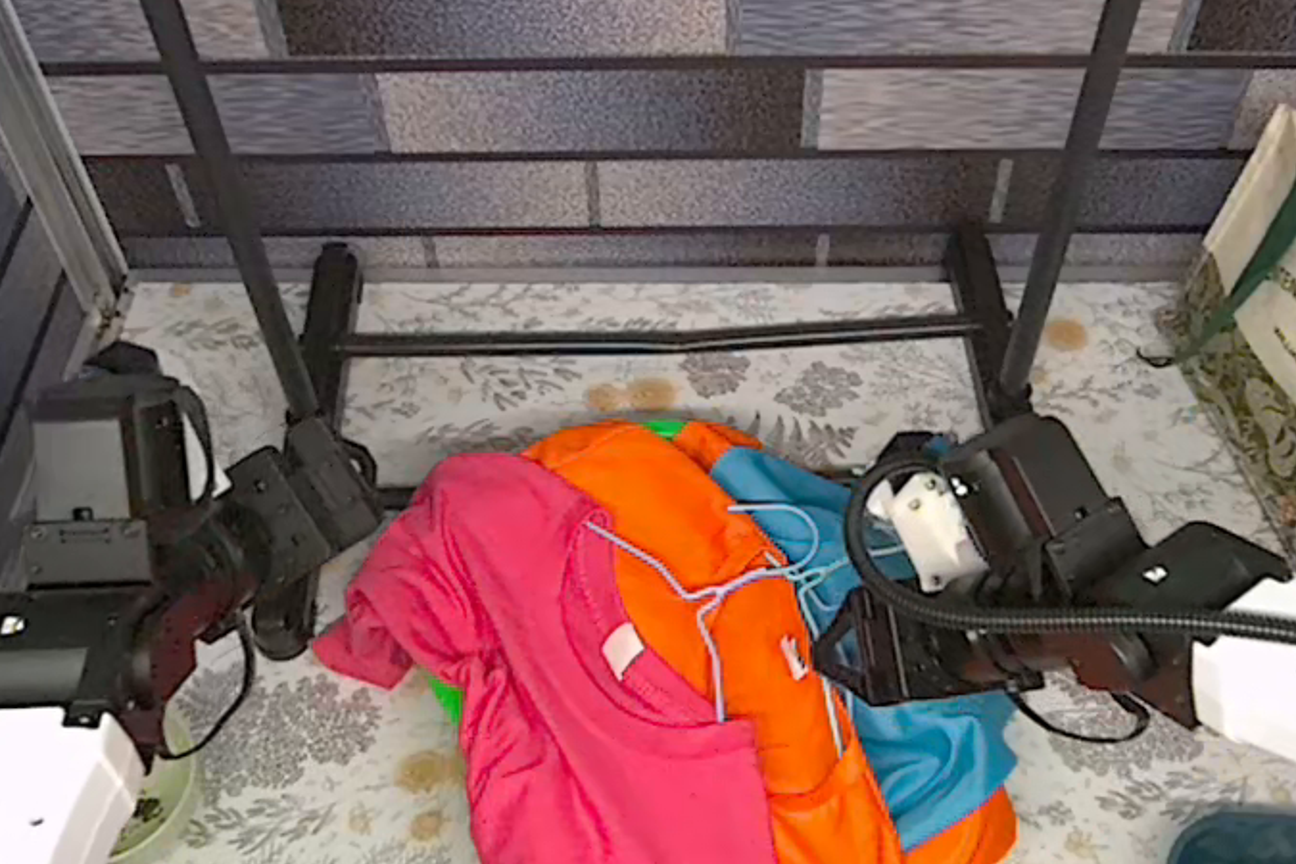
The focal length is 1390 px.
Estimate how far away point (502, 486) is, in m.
0.96
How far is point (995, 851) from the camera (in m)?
0.83
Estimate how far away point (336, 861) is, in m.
0.90
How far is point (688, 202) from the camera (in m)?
1.23
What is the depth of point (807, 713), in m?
0.86
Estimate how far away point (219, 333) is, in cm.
119.7
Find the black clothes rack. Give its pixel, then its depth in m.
(989, 340), 1.151 m
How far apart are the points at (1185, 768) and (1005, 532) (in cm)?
37.1
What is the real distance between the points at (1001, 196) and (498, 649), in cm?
61.8
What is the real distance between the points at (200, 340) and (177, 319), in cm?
4.2
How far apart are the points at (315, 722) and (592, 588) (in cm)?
22.6
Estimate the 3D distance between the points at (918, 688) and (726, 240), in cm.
60.7
